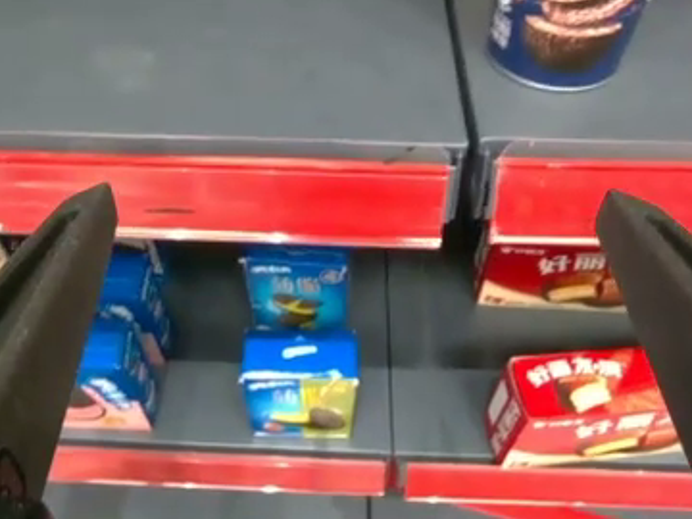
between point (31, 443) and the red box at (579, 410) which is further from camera The red box at (579, 410)
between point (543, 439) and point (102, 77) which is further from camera Point (543, 439)
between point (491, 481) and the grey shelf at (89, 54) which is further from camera Point (491, 481)
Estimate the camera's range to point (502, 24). 0.291 m
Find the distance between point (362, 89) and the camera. 0.300 m
